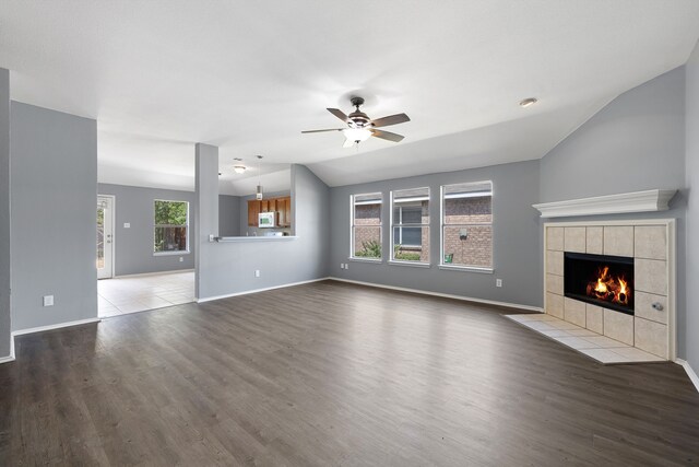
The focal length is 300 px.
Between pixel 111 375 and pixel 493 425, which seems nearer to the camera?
pixel 493 425

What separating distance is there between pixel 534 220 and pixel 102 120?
6480mm

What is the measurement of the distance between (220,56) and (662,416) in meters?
4.28

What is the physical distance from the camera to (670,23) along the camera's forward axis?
6.97ft

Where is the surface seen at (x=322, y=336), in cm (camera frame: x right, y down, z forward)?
(-32, 122, 353)

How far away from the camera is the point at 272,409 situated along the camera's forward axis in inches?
82.0

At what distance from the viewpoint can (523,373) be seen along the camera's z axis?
2.62m

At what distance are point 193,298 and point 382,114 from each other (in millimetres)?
4499

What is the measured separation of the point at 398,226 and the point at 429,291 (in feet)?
5.00

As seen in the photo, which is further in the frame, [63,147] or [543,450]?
[63,147]

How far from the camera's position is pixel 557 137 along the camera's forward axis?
4148 mm

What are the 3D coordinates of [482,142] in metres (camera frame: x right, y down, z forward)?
(2.08, -1.42, 4.64)

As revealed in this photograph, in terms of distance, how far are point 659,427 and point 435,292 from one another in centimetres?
388

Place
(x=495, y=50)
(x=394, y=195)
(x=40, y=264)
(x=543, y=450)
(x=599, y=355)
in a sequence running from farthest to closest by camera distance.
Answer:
(x=394, y=195), (x=40, y=264), (x=599, y=355), (x=495, y=50), (x=543, y=450)

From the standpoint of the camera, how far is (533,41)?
2.29 metres

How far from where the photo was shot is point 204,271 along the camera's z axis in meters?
5.20

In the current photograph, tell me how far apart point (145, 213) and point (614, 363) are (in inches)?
383

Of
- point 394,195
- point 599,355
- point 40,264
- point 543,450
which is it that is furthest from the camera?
point 394,195

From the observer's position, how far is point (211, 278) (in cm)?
528

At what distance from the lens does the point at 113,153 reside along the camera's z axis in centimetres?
581

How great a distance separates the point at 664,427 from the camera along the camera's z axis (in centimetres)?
190

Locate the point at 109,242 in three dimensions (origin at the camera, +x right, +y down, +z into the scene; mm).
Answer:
(-6002, 219, 7410)

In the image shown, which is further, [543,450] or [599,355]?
[599,355]
